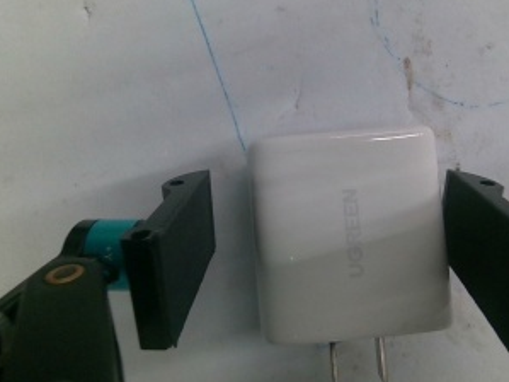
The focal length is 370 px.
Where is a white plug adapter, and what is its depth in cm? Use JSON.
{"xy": [353, 282], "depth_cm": 8.6}
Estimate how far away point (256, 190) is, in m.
0.091
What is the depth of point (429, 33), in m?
0.119
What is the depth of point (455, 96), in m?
0.117
